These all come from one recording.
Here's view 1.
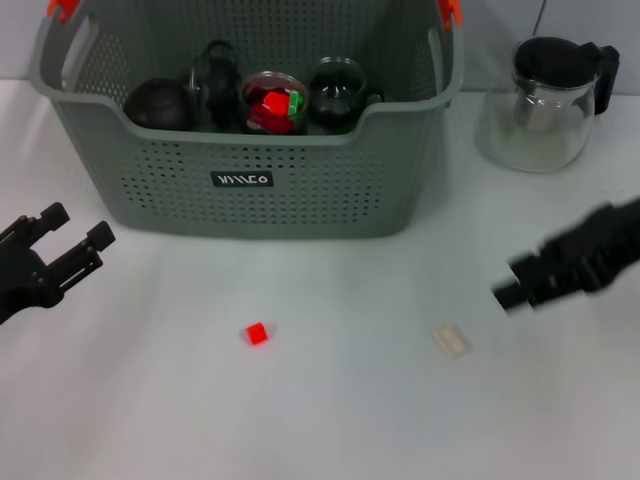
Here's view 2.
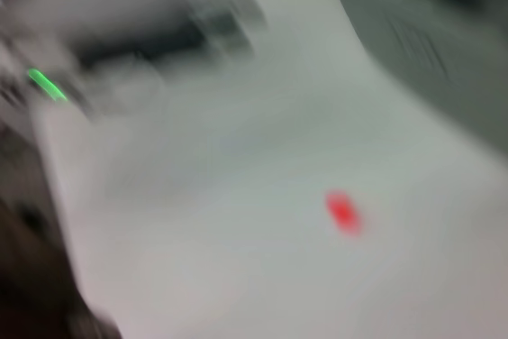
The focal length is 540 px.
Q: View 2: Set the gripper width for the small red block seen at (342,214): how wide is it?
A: 18 mm
